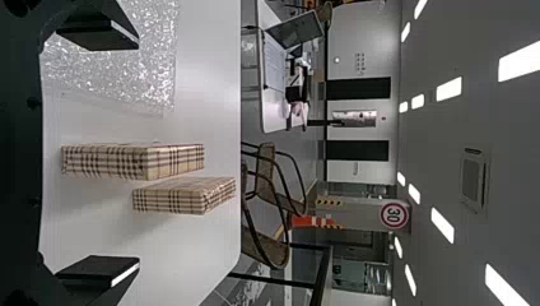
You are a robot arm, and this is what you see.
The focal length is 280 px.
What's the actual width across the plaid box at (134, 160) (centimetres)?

3.1

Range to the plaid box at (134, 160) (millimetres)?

248

